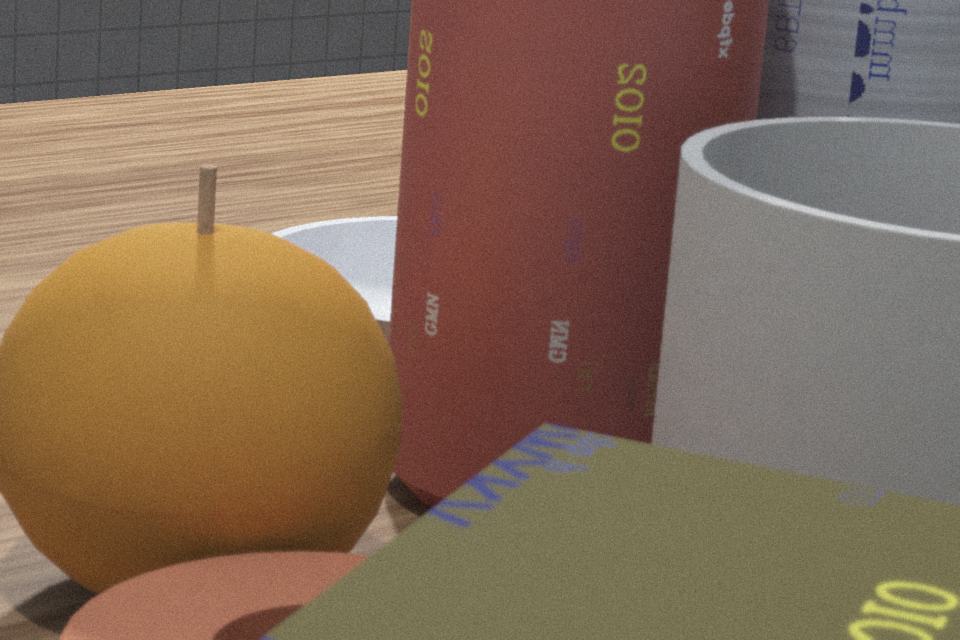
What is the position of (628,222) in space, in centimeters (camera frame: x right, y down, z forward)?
(2.4, -1.6, 40.0)

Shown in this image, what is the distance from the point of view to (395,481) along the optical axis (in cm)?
44.2

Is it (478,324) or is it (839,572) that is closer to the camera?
(839,572)

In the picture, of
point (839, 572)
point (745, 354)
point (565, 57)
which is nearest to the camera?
point (839, 572)

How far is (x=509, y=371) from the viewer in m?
0.407

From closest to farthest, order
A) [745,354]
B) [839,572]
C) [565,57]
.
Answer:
[839,572] → [745,354] → [565,57]

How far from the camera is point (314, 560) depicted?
1.154 feet

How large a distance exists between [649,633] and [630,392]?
0.602ft

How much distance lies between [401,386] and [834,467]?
11.3 centimetres

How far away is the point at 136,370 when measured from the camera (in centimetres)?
34.8

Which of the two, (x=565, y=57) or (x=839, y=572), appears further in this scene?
(x=565, y=57)

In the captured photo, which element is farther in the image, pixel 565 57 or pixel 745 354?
pixel 565 57

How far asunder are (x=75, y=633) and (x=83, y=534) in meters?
0.036

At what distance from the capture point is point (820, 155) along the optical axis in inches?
15.29

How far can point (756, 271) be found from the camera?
1.088ft

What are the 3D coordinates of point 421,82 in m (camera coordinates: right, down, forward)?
(-0.010, -0.039, 0.410)

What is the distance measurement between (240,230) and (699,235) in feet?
0.243

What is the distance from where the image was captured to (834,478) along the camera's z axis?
0.329 meters

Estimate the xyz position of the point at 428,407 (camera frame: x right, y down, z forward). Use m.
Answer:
(-0.009, 0.015, 0.418)

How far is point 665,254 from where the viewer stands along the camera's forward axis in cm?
40.4

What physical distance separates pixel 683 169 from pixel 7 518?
134 mm

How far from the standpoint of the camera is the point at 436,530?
0.812 ft
